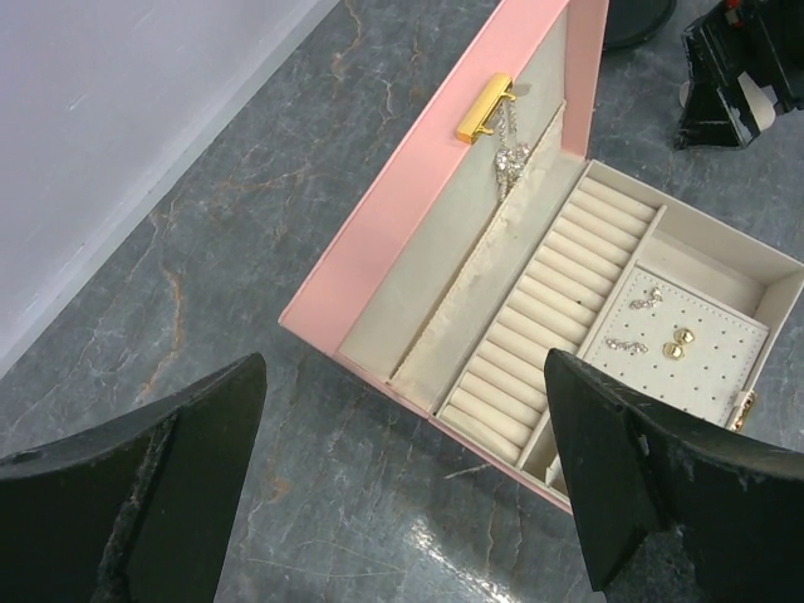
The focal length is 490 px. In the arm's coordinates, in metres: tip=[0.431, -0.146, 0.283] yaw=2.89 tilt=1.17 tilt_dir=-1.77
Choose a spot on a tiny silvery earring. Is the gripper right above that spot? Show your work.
Tiny silvery earring: pixel (655, 298)
Spot straight below the gripper: (440, 411)
Offset right in the picture ≈ 0.152 m
Offset up in the picture ≈ 0.076 m
Picture right, in the arm's axes = (cos(yaw), sin(yaw)) = (cos(2.89), sin(2.89)) = (-0.969, 0.249)
Picture up, in the arm's axes = (-sin(yaw), cos(yaw)) = (-0.249, -0.969)
Move = offset right * picture right + offset up * picture up = 0.152 * (-0.969, 0.249) + 0.076 * (-0.249, -0.969) = (-0.166, -0.036) m
New position = tip + move = (0.431, -0.146) + (-0.166, -0.036) = (0.265, -0.182) m
Length of the move = sqrt((-0.166)^2 + (-0.036)^2) = 0.170 m
Lined up (within 0.02 m)? 0.170 >= 0.02, so no
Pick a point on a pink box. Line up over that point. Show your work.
Pink box: pixel (447, 283)
Spot straight below the gripper: (440, 411)
Offset right in the picture ≈ 0.009 m
Offset up in the picture ≈ 0.075 m
Picture right, in the arm's axes = (cos(yaw), sin(yaw)) = (cos(2.89), sin(2.89)) = (-0.969, 0.249)
Picture up, in the arm's axes = (-sin(yaw), cos(yaw)) = (-0.249, -0.969)
Move = offset right * picture right + offset up * picture up = 0.009 * (-0.969, 0.249) + 0.075 * (-0.249, -0.969) = (-0.027, -0.070) m
New position = tip + move = (0.431, -0.146) + (-0.027, -0.070) = (0.404, -0.216) m
Length of the move = sqrt((-0.027)^2 + (-0.070)^2) = 0.075 m
Already lined up (within 0.02 m)? 0.075 >= 0.02, so no
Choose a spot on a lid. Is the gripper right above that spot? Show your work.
Lid: pixel (422, 170)
Spot straight below the gripper: (440, 411)
Offset right in the picture ≈ 0.005 m, after correcting for the viewing angle (in raw pixels, the point is left of the landing spot)
Offset up in the picture ≈ 0.080 m
Picture right, in the arm's axes = (cos(yaw), sin(yaw)) = (cos(2.89), sin(2.89)) = (-0.969, 0.249)
Picture up, in the arm's axes = (-sin(yaw), cos(yaw)) = (-0.249, -0.969)
Move = offset right * picture right + offset up * picture up = 0.005 * (-0.969, 0.249) + 0.080 * (-0.249, -0.969) = (-0.025, -0.076) m
New position = tip + move = (0.431, -0.146) + (-0.025, -0.076) = (0.406, -0.222) m
Length of the move = sqrt((-0.025)^2 + (-0.076)^2) = 0.080 m
Lined up (within 0.02 m)? 0.080 >= 0.02, so no
